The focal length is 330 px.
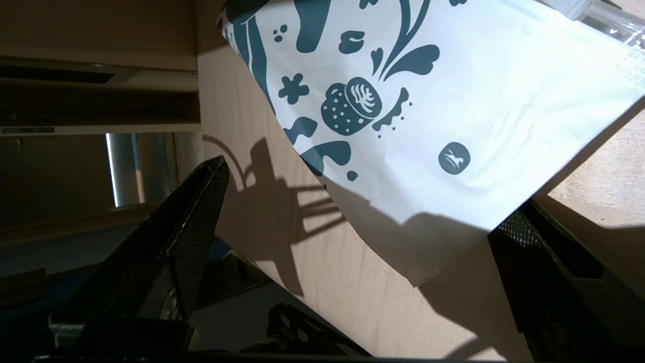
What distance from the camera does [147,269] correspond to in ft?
0.227

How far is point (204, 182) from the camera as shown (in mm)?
99

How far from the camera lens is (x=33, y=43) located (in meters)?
0.264

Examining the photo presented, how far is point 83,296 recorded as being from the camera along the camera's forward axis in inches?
2.47

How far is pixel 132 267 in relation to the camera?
2.74 inches

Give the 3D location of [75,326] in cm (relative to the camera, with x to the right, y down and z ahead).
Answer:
(-4.5, 2.6, 5.8)

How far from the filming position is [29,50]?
26.3cm

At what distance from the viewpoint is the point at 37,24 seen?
26.5cm

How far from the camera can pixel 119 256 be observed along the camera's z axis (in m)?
0.072
